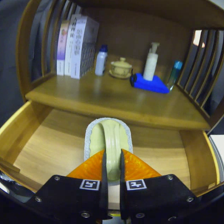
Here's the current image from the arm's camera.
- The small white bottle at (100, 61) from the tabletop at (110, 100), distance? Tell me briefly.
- Roughly 19.2cm in a straight line.
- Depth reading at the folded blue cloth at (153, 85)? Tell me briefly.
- I'd say 39.2cm.
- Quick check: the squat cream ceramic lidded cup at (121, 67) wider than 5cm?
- Yes.
